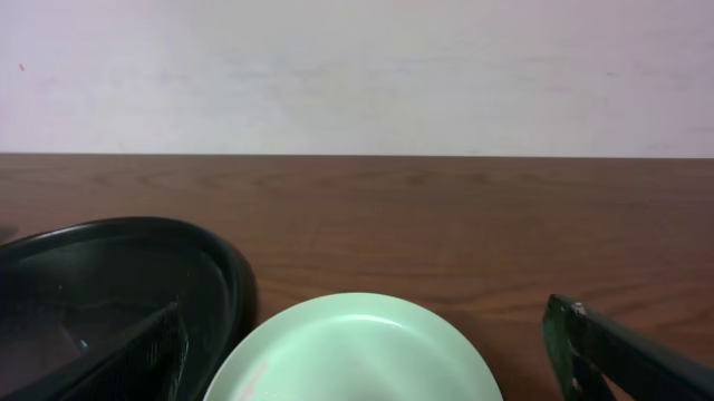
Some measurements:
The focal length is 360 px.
claw alignment to the streaked blue-green plate located at [355, 346]:
Right by 0.0 centimetres / down by 14.7 centimetres
the streaked blue-green plate located at [355, 346] depth:
27.7 centimetres
